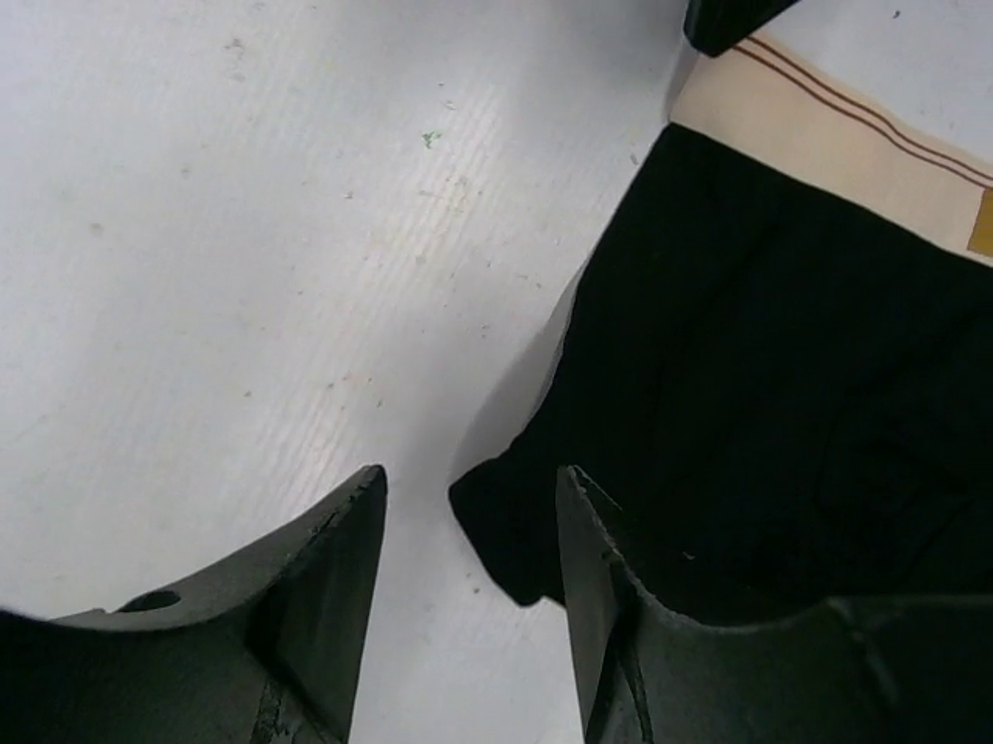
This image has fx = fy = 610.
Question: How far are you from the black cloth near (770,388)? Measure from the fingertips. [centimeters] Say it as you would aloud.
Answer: twelve centimetres

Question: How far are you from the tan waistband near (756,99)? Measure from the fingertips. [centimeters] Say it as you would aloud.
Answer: sixteen centimetres

